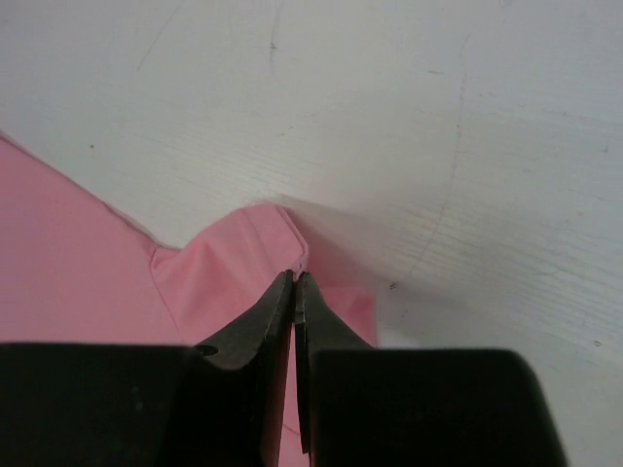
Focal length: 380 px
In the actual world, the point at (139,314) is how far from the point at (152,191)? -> about 0.091m
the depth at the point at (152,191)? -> about 0.276m
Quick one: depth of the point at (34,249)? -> about 0.330m
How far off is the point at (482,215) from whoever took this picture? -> about 0.186m
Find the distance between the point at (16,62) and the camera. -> about 0.358m
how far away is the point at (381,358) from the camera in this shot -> about 0.033m
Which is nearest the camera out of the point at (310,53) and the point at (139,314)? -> the point at (310,53)
